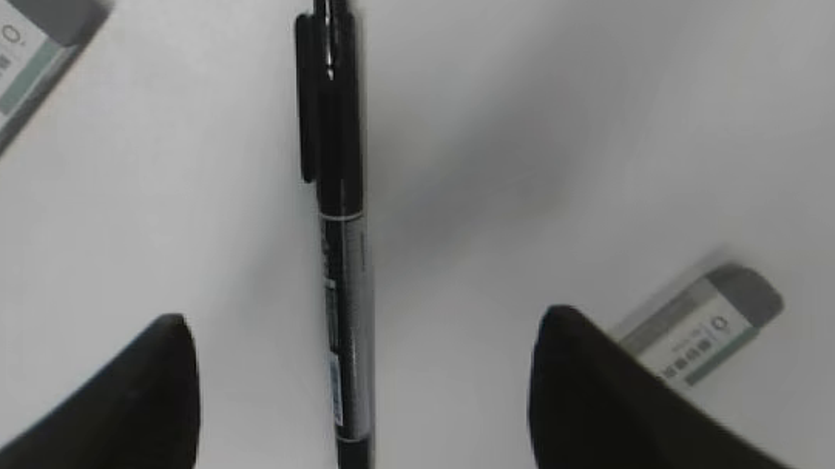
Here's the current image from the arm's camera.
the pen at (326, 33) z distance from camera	6 in
